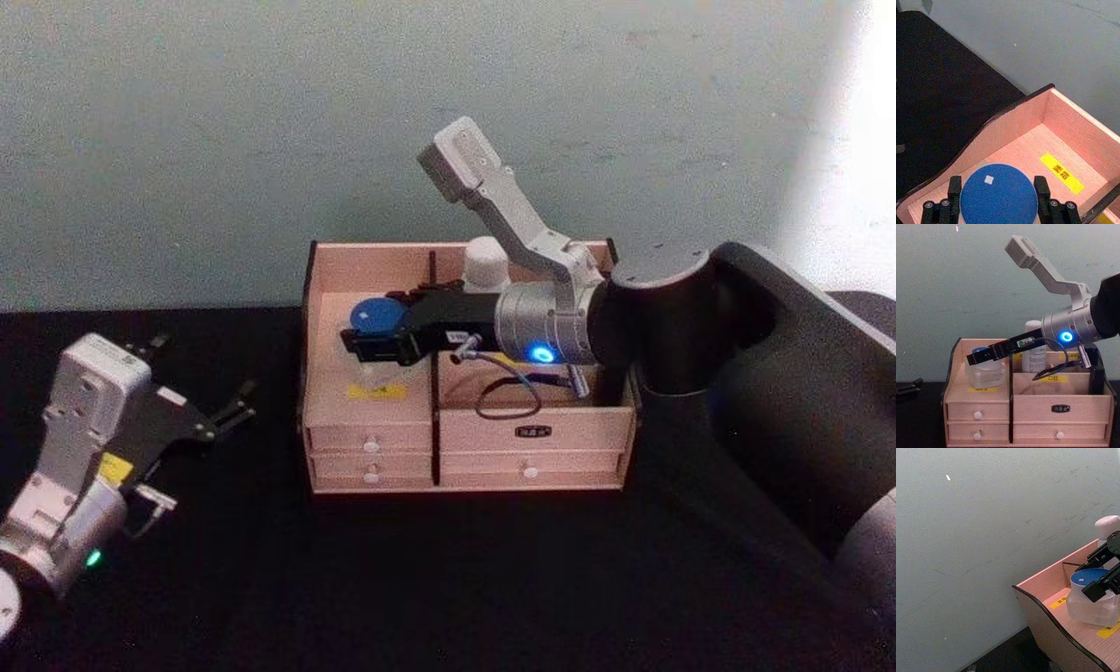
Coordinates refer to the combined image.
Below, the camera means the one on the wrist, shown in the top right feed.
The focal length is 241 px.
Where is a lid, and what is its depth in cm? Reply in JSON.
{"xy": [998, 197], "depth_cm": 15.4}
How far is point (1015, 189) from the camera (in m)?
0.155
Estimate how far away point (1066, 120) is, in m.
0.245
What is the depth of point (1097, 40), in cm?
28.0
